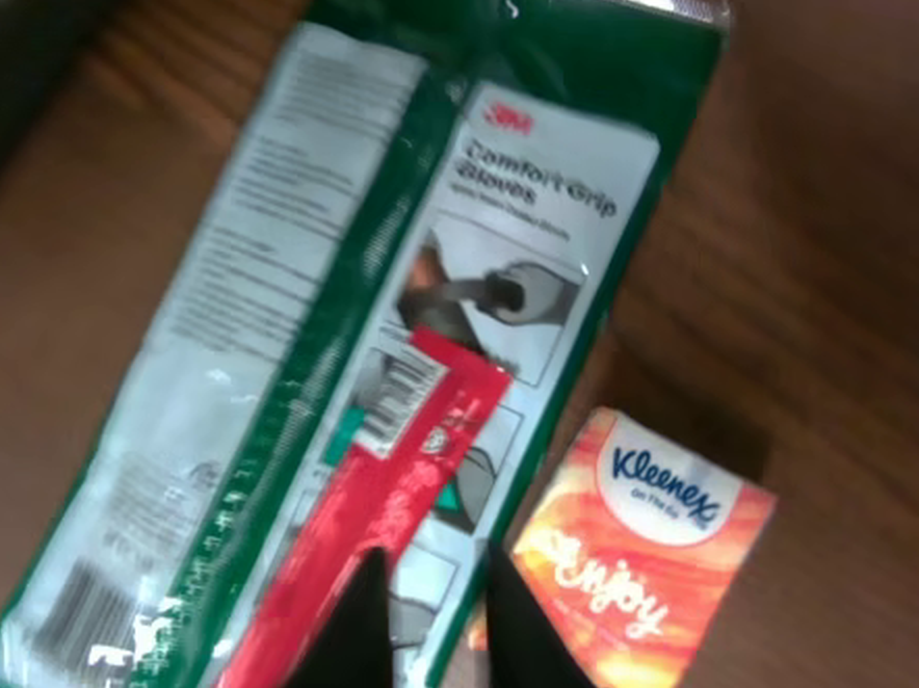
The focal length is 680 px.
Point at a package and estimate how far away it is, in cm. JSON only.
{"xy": [645, 524], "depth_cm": 17.3}
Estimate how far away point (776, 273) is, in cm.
20.5
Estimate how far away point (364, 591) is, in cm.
8.2
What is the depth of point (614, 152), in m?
0.211
